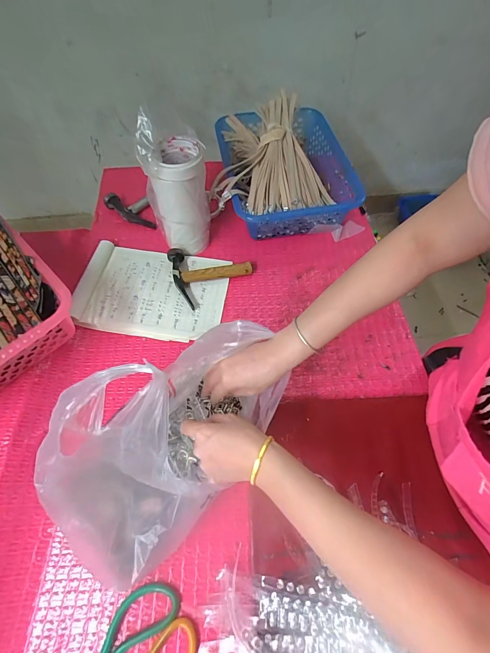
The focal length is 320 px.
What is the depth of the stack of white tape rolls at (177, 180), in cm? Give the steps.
Opposite edges: (140, 107), (197, 254)
True span ~ 29.5 cm
Span in the image = sqrt((197 - 140)**2 + (254 - 107)**2) = 158 px
Distance = focal length * true span / span in the image = 320 * 29.5 / 158 = 59.7 cm
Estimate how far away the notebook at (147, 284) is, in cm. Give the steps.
Opposite edges: (77, 284), (222, 316)
True span ~ 28.6 cm
Span in the image = sqrt((222 - 77)**2 + (316 - 284)**2) = 148 px
Distance = focal length * true span / span in the image = 320 * 28.6 / 148 = 61.8 cm
